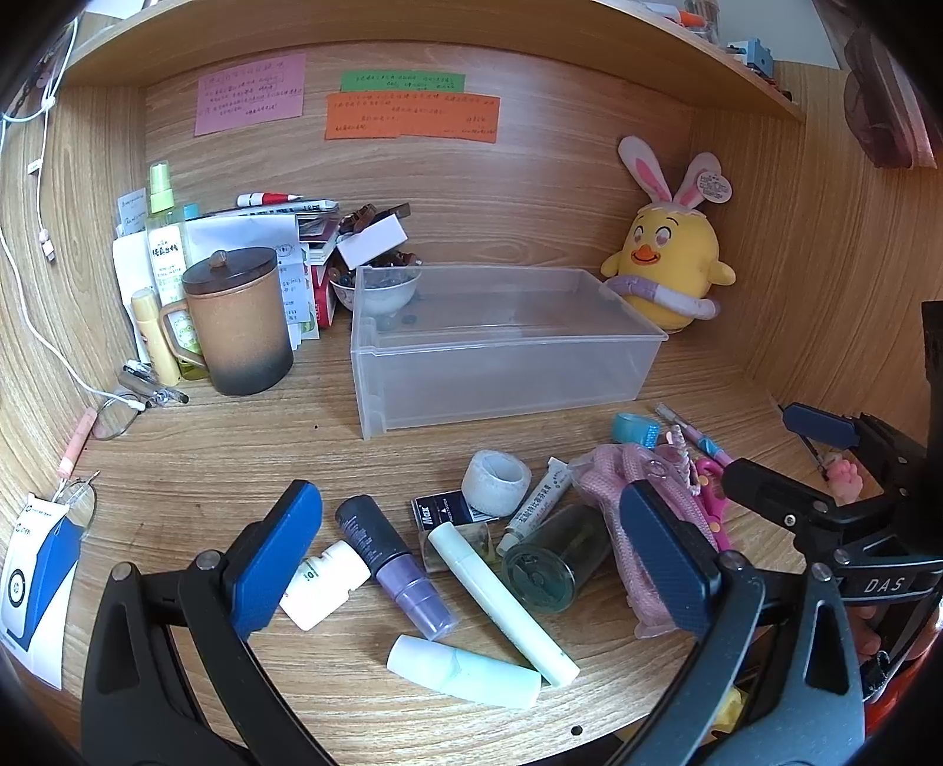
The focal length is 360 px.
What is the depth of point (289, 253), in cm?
29.9
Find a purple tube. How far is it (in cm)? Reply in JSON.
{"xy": [368, 530], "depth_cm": 17.2}
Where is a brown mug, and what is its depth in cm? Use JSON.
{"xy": [234, 291], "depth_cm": 22.6}
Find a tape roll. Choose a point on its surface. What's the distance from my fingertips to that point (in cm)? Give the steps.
Where the fingertips would meet: at (470, 475), depth ≈ 13.1 cm
Tape roll: at (495, 482), depth ≈ 19.8 cm
Ahead = object depth - fingertip depth = 19.8 - 13.1 = 6.7 cm
Right of the fingertips ≈ 1.4 cm
Down from the fingertips ≈ 2.3 cm
Total distance = √(ahead² + right² + down²) = √(6.7² + 1.4² + 2.3²) = 7.2 cm
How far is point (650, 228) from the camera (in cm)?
40.0
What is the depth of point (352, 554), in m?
0.158
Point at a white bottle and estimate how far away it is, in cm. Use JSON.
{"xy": [322, 583], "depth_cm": 14.2}
